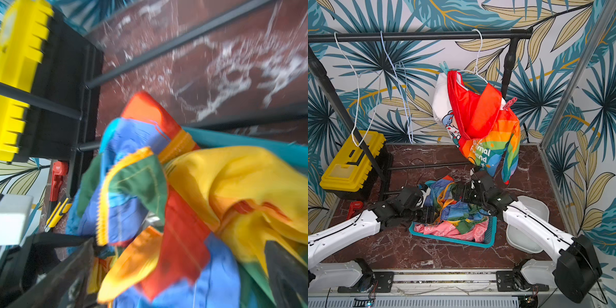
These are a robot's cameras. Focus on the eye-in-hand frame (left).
hand move to the crumpled rainbow-striped jacket at pixel (243, 187) - right 4 cm, up 2 cm, forward 3 cm
